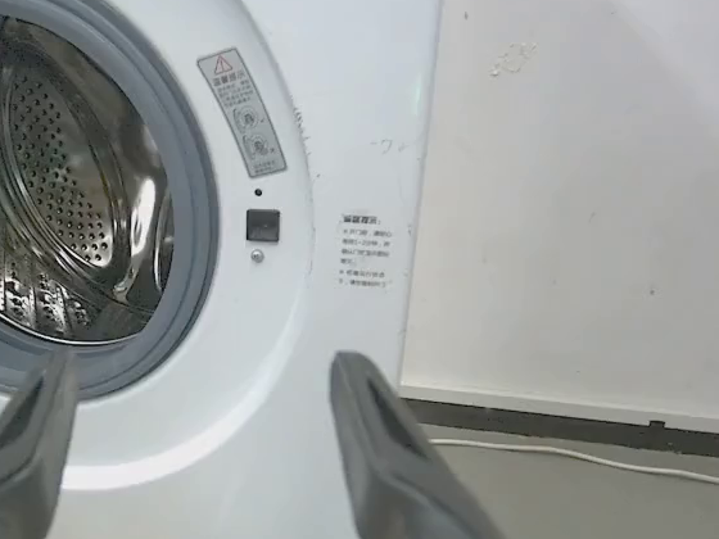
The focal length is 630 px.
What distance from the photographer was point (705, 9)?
86.7cm

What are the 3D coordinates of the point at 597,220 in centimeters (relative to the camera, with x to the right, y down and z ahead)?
(30.4, -6.2, 95.3)

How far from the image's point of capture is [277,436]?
462mm

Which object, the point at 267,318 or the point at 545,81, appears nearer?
the point at 267,318

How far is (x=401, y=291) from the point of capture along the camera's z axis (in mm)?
418

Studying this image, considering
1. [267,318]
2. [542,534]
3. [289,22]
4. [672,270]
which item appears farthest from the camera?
[672,270]

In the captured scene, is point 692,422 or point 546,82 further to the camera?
point 692,422

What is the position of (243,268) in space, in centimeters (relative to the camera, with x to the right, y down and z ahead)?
(-8.0, -0.2, 44.1)

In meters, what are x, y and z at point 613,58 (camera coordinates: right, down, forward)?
(0.295, -0.252, 0.888)

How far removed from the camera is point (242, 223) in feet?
1.409

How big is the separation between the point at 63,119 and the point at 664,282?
82.2 cm

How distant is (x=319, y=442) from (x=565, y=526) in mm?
557

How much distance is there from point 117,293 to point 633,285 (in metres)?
0.712

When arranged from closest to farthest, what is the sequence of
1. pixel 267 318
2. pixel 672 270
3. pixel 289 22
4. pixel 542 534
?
pixel 289 22 → pixel 267 318 → pixel 542 534 → pixel 672 270

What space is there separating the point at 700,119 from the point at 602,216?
15.0 cm

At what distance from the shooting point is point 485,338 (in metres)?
1.017

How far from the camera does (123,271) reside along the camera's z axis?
842mm

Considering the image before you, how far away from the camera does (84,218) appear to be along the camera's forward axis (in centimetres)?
80.8

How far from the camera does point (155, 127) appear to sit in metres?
0.405

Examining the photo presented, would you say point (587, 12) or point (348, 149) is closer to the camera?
point (348, 149)

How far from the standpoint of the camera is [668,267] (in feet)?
3.178

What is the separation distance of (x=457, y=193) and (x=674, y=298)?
1.058ft

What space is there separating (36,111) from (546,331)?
0.763 m
